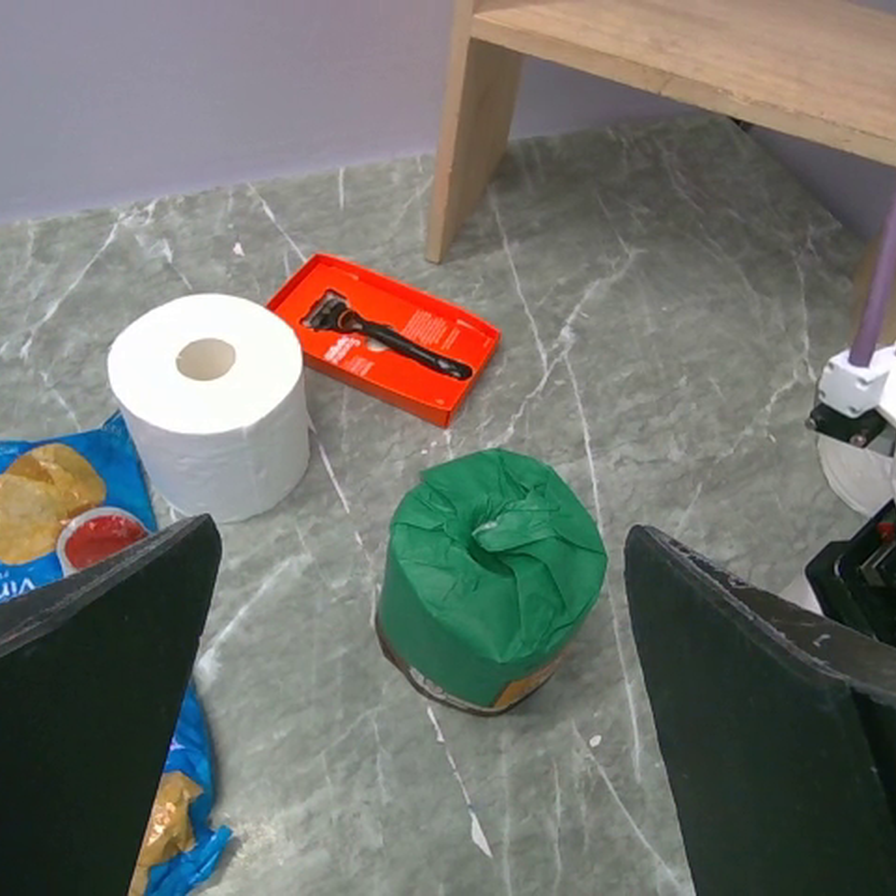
Would getting the green canister to the orange tray at pixel (432,322) involve moving it closer to the camera or farther from the camera?
A) closer
B) farther
B
Going by the photo, to move the green canister to where the white paper towel roll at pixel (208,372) is, would you go right or left?
A) right
B) left
B
Locate the white paper towel roll first; is the orange tray at pixel (432,322) on its left or right side in the image?
A) left
B) right
B
Would a finger opening of 20 centimeters be too small for the white paper towel roll?
A) No
B) Yes
A
